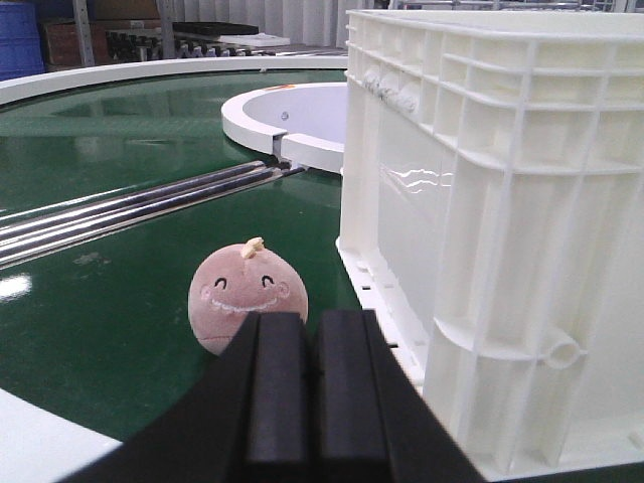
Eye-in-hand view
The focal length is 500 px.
* **the spot at pixel (281, 236) distance from viewpoint:** 53.5 centimeters
* **the spot at pixel (271, 105) distance to camera:** 112.4 centimeters
* **the spot at pixel (233, 460) distance from lens:** 6.8 centimeters
* **the spot at pixel (370, 441) z-depth:** 7.6 centimeters
* **depth of the spot at pixel (124, 231):** 54.1 centimeters
